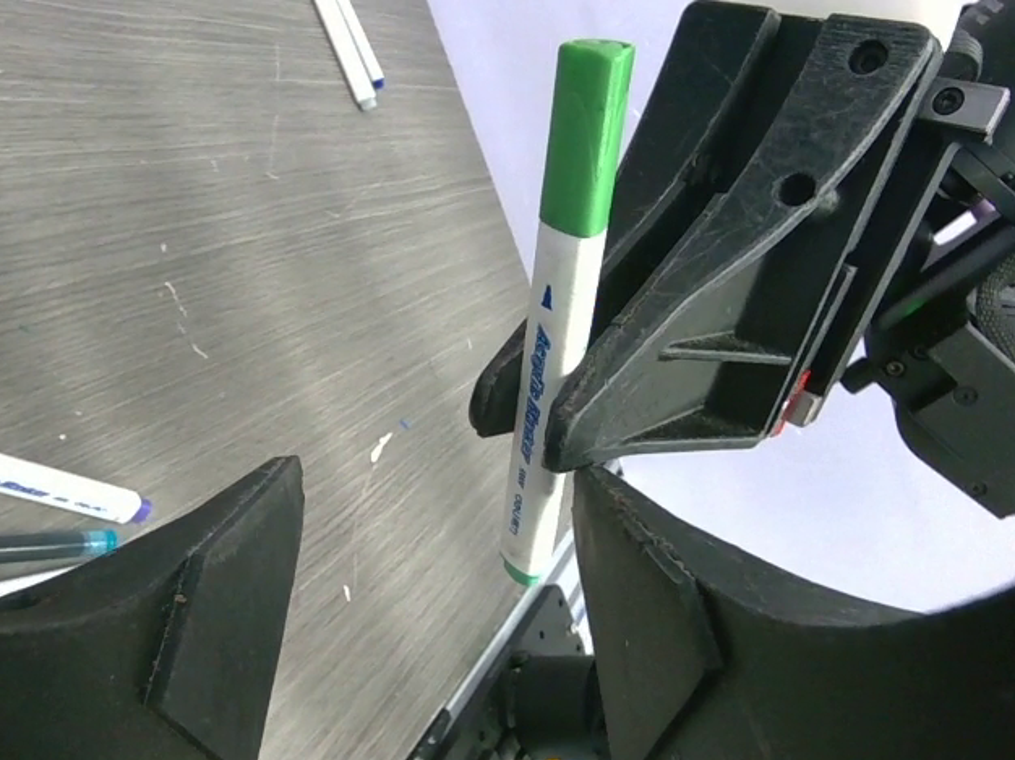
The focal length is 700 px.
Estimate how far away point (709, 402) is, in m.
0.177
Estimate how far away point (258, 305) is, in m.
0.363
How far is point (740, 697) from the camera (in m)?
0.064
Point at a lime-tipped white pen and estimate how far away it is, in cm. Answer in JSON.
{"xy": [587, 88], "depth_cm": 10.9}
